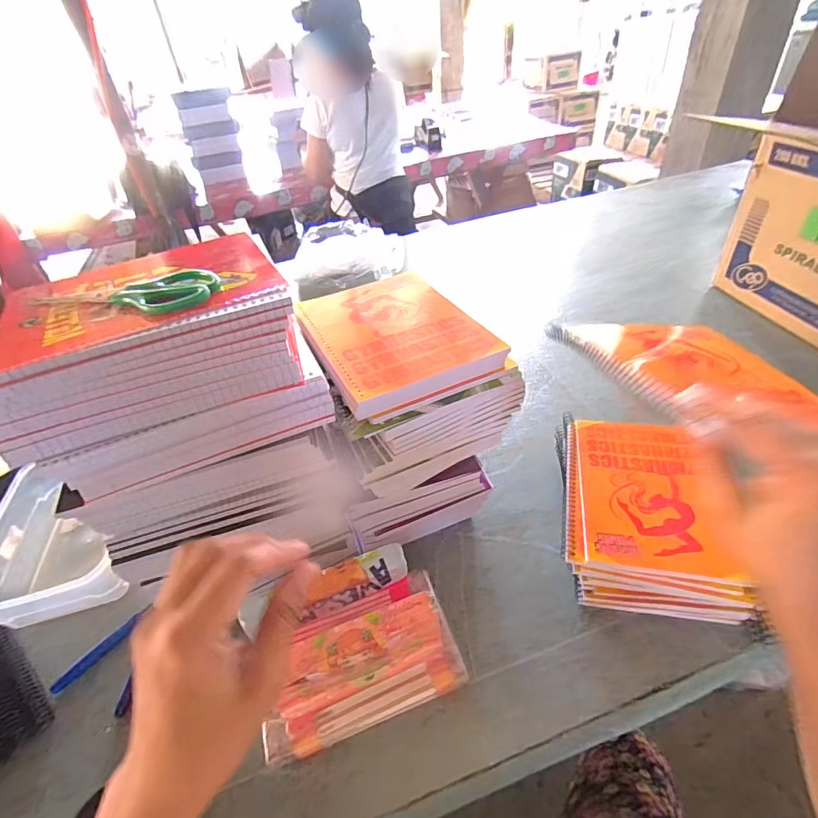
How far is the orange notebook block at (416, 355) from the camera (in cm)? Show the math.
Endpoints: (333, 383), (496, 335)
Physical size ≈ 16.8 cm
Apparent size = √((496 - 333)² + (383 - 335)²) = 170 px
Focal length ≈ 450 px
Distance from the camera = focal length · physical size / apparent size = 450 · 16.8 / 170 = 44.5 cm
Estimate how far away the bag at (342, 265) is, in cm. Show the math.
Endpoints: (292, 269), (403, 240)
Physical size ≈ 30.1 cm
Apparent size = √((403 - 292)² + (269 - 240)²) = 115 px
Distance from the camera = focal length · physical size / apparent size = 450 · 30.1 / 115 = 117.8 cm
